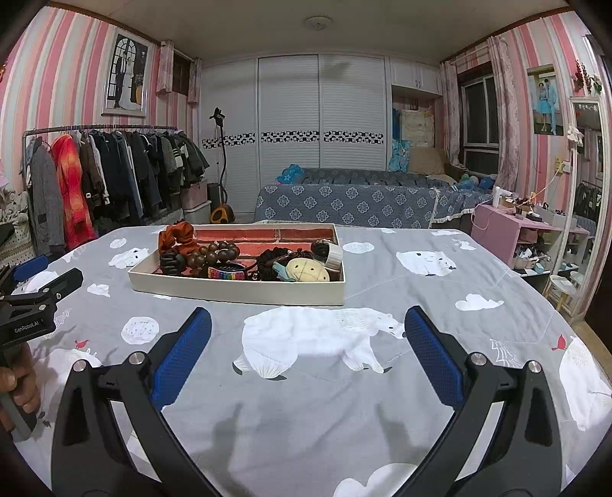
Question: After mirroring the image horizontally, which of the two has the larger x coordinate, the orange fabric scrunchie or the pale yellow round pouch?
Answer: the orange fabric scrunchie

Question: If you subtract the horizontal image position of the pale yellow round pouch from that of the orange fabric scrunchie, measured from the left edge, is the result positive?
Answer: no

